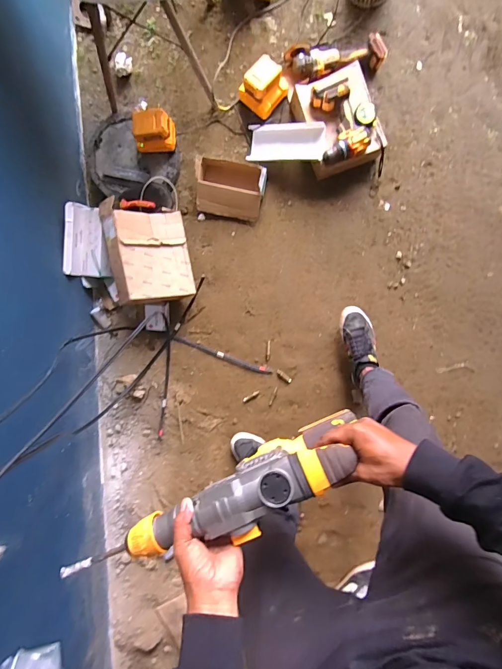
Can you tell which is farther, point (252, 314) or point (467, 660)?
point (252, 314)

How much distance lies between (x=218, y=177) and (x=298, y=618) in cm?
118.0

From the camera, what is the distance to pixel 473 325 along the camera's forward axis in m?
1.21

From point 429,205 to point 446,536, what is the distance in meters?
1.07

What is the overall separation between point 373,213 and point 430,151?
28.0 centimetres

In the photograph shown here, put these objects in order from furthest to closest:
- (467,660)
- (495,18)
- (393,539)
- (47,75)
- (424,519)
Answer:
(495,18), (47,75), (393,539), (424,519), (467,660)

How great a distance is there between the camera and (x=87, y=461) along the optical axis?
1.20m

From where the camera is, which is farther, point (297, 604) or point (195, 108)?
point (195, 108)

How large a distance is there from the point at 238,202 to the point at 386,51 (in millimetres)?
667

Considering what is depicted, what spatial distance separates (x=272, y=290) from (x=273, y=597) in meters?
0.87

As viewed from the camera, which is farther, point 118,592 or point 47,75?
point 118,592

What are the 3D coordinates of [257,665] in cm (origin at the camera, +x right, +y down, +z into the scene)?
(0.9, 47.7, 50.8)

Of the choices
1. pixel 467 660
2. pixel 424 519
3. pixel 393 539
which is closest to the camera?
pixel 467 660

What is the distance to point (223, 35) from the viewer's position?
1193 millimetres

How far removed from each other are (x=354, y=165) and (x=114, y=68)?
2.823 feet

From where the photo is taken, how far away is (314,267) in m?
1.20

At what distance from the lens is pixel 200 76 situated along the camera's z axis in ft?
3.60

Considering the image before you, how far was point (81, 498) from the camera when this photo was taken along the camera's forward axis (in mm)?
1146

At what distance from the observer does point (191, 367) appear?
4.129 ft

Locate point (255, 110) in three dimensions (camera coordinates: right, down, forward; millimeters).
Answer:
(16, -738, 1159)

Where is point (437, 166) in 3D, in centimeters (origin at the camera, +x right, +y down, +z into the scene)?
(63.8, -57.4, 120.3)

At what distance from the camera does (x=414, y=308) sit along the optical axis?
1.23 meters

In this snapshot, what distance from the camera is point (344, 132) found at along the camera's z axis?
1.07 metres
